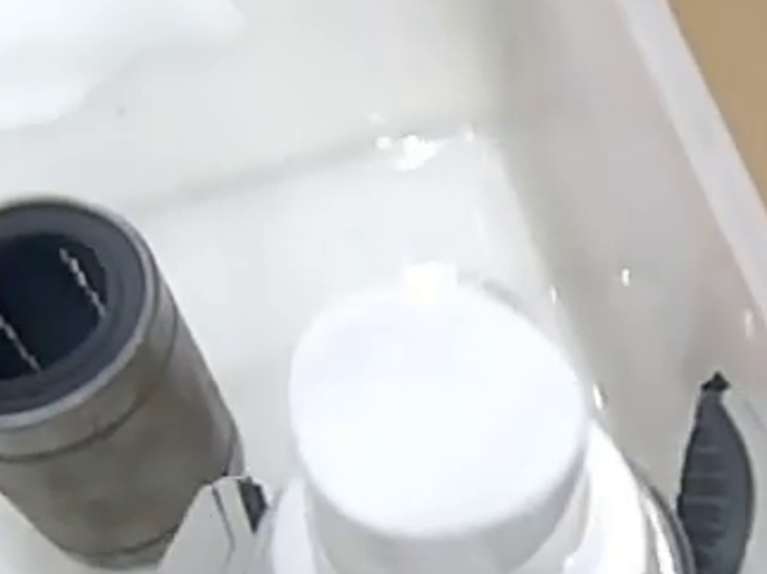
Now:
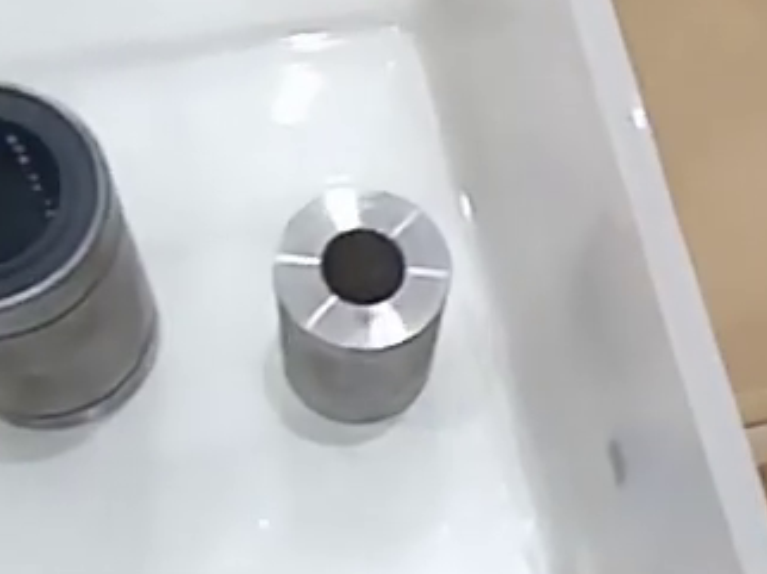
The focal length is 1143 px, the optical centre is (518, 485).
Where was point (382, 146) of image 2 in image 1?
[472, 252]
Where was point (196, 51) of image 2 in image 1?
[275, 179]
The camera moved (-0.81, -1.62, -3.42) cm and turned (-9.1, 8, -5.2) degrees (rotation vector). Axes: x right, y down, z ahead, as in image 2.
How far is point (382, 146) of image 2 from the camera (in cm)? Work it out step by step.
Same point in image 1: (472, 252)
Lens distortion: small
Corrected for the turn = (472, 252) rotated by (9.1, -8, 5.2) degrees = (335, 39)
Parallax in y = 39 - 146 = -107 px
Pixels from centre = 39 - 485 = -446 px
Depth = (focal length · move down - pixels from centre · move ahead) / parallax = (1143 · (-1.62) - (-446) · (-3.42)) / (-107) = (-1851.66 - 1525.32) / (-107) = -3376.98 / (-107) = 31.6 cm
